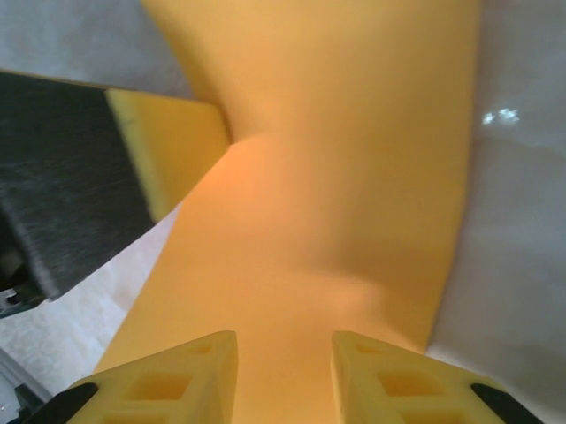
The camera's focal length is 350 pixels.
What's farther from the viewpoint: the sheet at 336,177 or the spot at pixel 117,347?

The spot at pixel 117,347.

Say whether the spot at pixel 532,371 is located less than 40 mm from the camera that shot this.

No.

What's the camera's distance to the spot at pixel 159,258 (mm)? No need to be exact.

163 mm.

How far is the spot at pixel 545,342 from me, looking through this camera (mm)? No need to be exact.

75 mm.

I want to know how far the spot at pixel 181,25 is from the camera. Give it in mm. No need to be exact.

112 mm.

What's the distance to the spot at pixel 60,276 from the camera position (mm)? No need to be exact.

73 mm.

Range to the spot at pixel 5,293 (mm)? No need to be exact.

80 mm.

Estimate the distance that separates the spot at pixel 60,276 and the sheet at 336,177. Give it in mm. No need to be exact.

70 mm.

